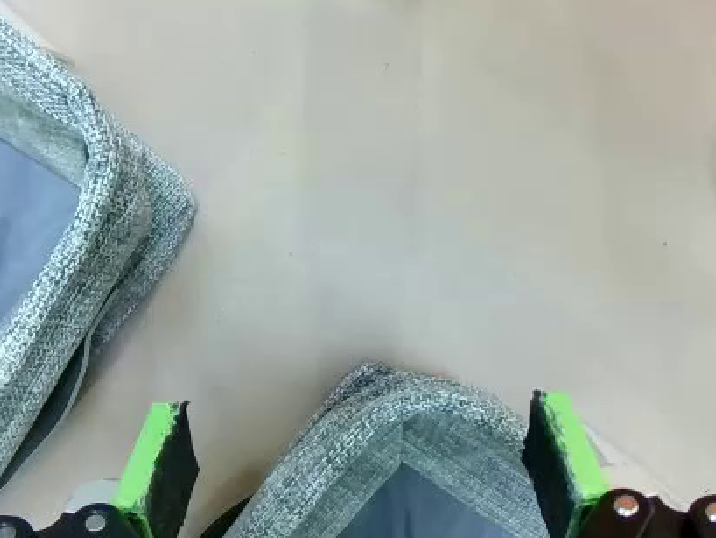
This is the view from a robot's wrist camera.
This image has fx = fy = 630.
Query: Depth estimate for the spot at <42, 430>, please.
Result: 0.232 m
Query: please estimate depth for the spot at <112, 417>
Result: 0.248 m
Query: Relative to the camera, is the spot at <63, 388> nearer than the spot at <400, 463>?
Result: yes
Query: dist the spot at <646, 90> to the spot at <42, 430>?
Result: 0.336 m
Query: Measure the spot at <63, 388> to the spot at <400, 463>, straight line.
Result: 0.138 m
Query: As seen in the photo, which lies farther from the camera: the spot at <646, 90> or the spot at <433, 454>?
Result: the spot at <646, 90>
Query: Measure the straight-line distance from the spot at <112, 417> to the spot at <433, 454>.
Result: 0.135 m
